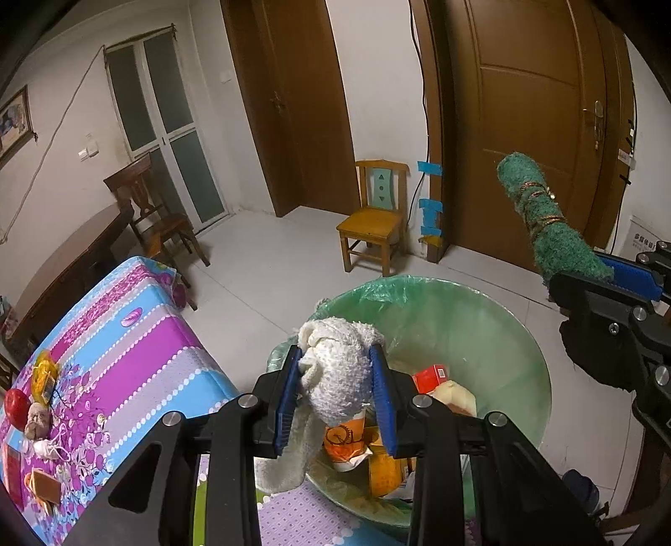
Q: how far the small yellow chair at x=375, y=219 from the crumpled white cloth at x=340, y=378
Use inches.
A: ~53.4 inches.
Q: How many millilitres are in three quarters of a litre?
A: Three quarters of a litre is 750 millilitres.
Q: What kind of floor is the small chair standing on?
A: A white tiled floor.
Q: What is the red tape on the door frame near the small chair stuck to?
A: The tape is blue, on the wooden frame.
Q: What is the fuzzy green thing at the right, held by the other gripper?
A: It looks like a rolled or twisted piece of green cloth.
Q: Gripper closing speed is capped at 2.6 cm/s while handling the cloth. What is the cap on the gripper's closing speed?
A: The gripper's closing speed is capped at 2.6 cm/s.
